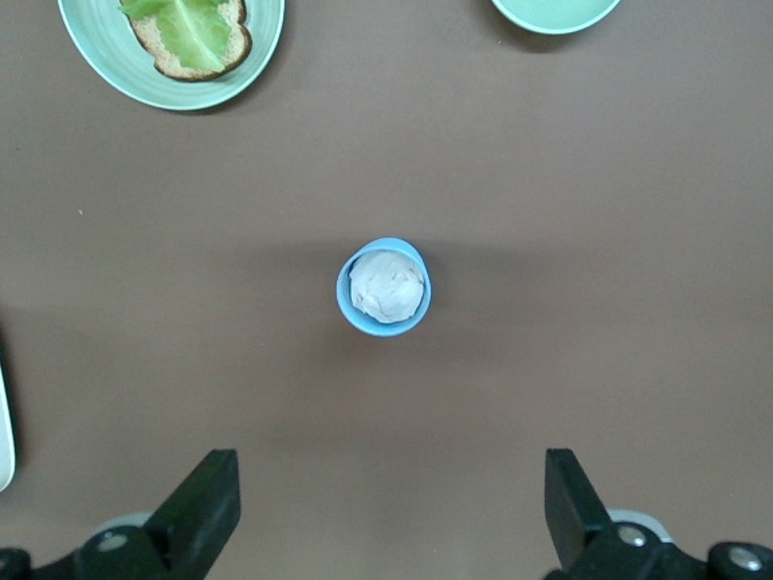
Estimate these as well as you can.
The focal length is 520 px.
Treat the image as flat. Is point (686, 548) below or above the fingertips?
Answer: below
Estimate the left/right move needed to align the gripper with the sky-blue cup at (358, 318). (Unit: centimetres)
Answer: 5.0 cm left
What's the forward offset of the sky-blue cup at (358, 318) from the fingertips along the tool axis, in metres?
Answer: around 0.291 m
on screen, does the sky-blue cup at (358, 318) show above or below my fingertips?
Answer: above
